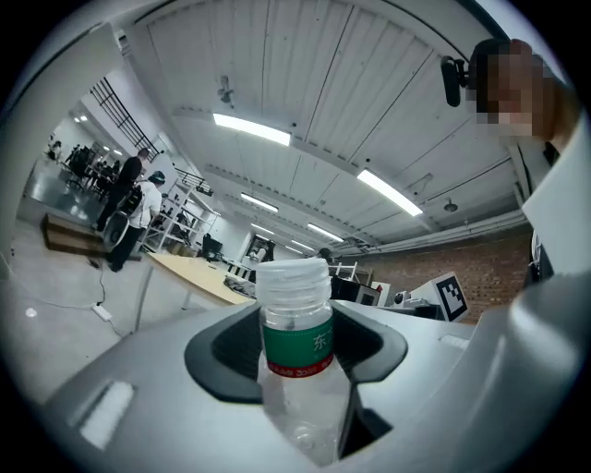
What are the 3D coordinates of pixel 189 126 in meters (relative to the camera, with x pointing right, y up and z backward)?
(-2.272, 2.321, -2.136)

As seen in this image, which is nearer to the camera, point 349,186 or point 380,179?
point 380,179

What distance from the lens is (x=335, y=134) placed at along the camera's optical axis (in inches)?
64.05

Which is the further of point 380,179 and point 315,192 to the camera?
point 315,192

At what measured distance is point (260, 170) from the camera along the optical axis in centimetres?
305.9

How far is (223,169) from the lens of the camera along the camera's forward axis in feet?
11.735

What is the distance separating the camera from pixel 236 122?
4.892ft

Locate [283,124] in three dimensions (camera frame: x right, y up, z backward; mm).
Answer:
(-169, 1594, -1733)

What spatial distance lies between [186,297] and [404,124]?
11.396ft

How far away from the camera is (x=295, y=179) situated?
2.931m

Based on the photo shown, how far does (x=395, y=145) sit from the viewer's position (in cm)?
137.8

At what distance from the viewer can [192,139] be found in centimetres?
255.5

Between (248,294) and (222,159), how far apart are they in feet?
11.335

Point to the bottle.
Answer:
(298, 361)

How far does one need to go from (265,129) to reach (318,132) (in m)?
0.734

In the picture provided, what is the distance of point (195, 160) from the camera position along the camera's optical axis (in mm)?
3059

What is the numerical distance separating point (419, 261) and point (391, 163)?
2289 mm

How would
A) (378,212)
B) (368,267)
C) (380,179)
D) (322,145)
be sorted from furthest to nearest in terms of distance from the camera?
(368,267) > (378,212) > (322,145) > (380,179)
